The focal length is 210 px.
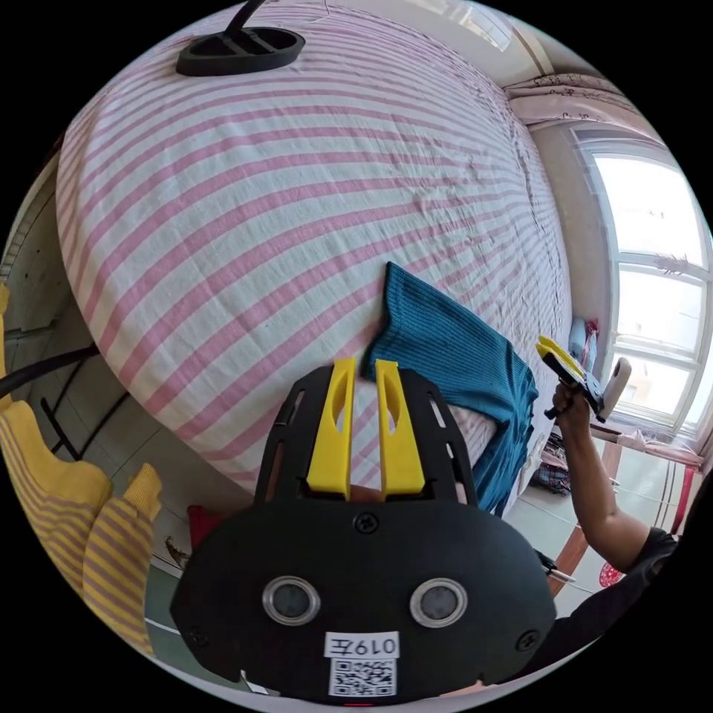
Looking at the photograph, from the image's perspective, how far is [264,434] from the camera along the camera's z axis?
0.670ft

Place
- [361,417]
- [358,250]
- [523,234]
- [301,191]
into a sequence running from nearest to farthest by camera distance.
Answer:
[301,191], [358,250], [361,417], [523,234]

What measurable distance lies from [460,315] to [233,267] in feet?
1.11

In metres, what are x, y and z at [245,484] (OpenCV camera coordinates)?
(-0.148, 0.160, 0.225)

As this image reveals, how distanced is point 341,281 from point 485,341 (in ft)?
1.11

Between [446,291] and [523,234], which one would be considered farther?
[523,234]

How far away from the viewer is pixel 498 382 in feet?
1.57

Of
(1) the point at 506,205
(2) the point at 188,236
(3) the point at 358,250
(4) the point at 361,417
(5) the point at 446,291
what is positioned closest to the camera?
(2) the point at 188,236

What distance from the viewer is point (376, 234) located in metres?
0.24

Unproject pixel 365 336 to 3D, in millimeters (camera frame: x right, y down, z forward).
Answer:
(8, -32, 251)

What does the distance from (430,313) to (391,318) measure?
7.7 centimetres

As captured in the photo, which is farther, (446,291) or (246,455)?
(446,291)

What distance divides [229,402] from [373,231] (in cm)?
25.6

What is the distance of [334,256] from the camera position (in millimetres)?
212

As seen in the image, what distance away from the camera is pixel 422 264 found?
290 millimetres

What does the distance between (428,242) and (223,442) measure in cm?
38.6

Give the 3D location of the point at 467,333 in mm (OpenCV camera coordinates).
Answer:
(201, -53, 356)

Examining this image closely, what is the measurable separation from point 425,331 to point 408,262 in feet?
0.34

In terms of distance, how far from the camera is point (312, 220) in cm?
18.9

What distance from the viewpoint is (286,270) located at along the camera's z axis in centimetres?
18.6

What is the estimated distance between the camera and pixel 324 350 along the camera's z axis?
22.3 cm

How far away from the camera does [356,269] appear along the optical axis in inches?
9.07

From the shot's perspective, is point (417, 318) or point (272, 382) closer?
point (272, 382)
